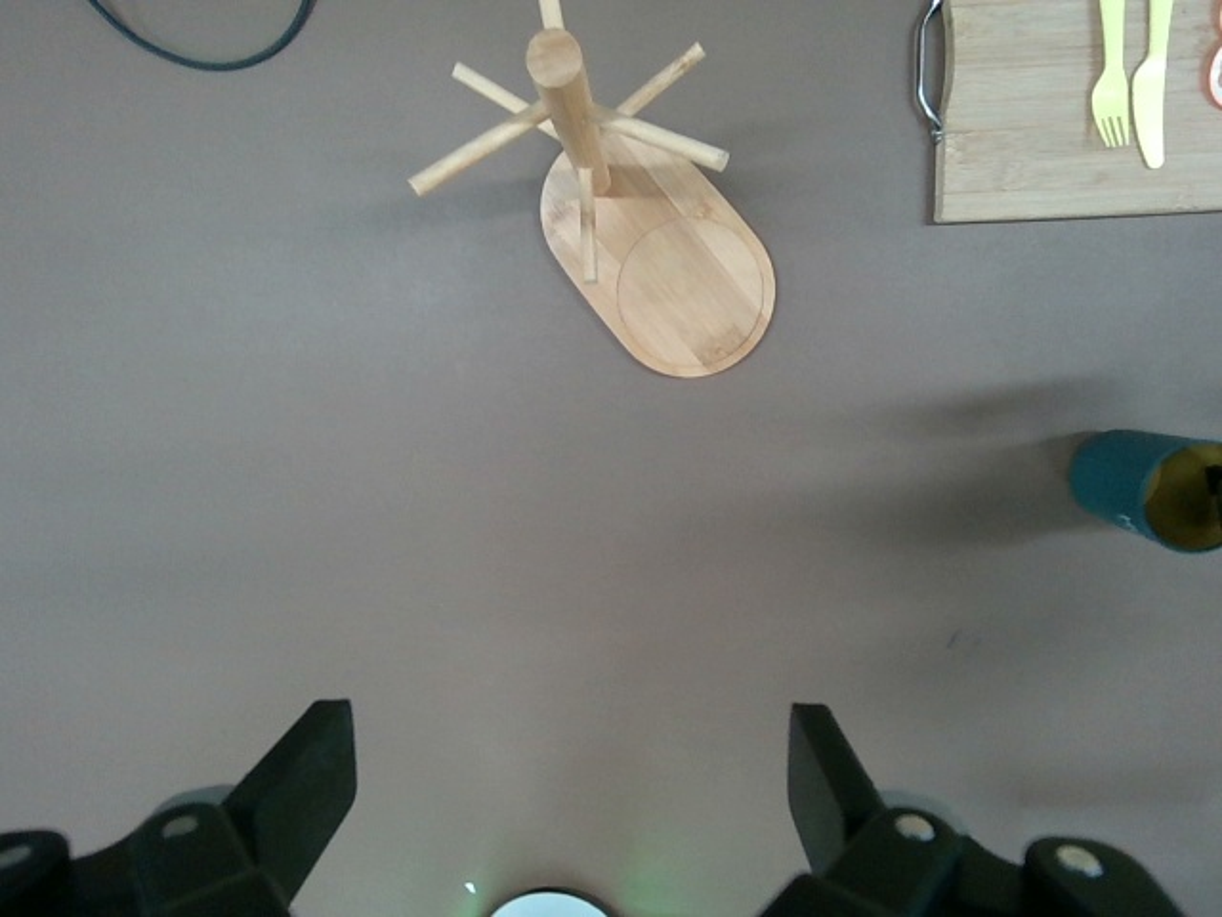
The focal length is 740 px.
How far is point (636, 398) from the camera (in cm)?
63.1
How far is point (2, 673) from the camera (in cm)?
69.9
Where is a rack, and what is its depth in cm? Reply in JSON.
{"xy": [659, 268], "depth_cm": 60.0}
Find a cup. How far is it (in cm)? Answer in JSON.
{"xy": [1144, 488], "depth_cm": 53.3}
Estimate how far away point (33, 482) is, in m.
0.663
